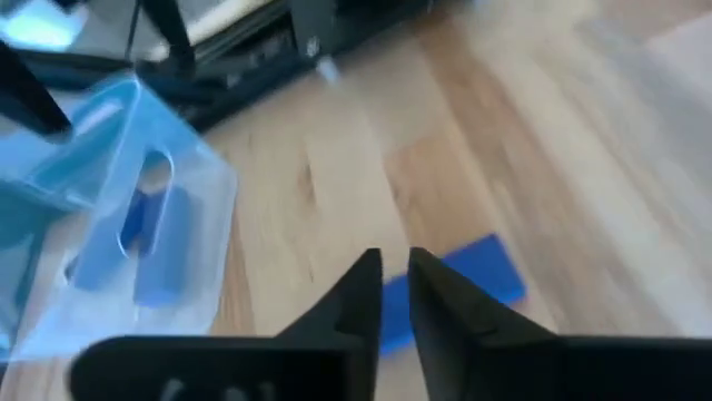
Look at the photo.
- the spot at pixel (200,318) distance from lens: 20.3 centimeters
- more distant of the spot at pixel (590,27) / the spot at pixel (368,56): the spot at pixel (368,56)
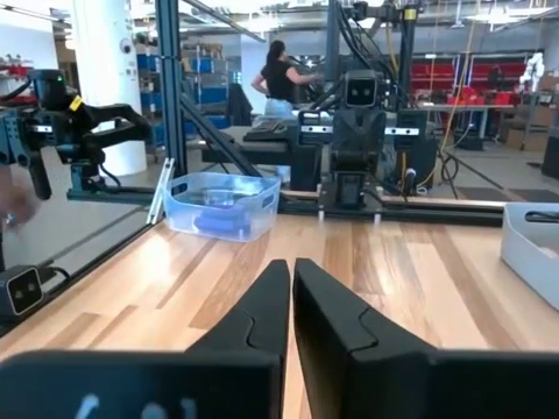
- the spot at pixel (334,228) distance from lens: 69.5 centimeters
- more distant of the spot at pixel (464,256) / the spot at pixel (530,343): the spot at pixel (464,256)
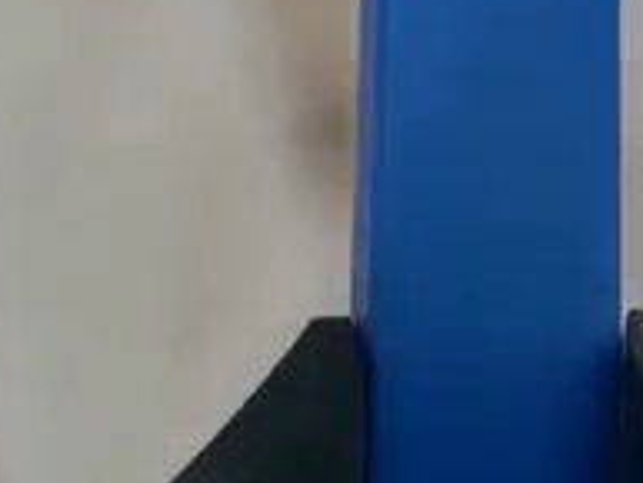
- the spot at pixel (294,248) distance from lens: 23.4 centimeters
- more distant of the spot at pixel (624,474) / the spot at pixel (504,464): the spot at pixel (504,464)
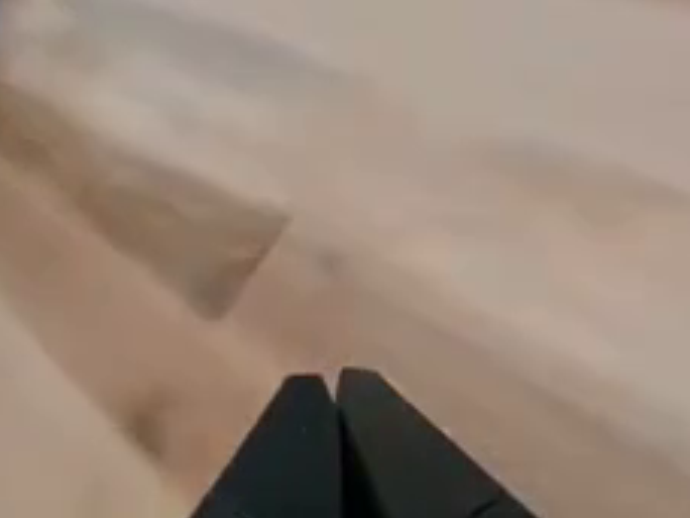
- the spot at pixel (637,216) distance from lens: 23.7 centimeters
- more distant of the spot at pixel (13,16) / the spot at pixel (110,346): the spot at pixel (13,16)
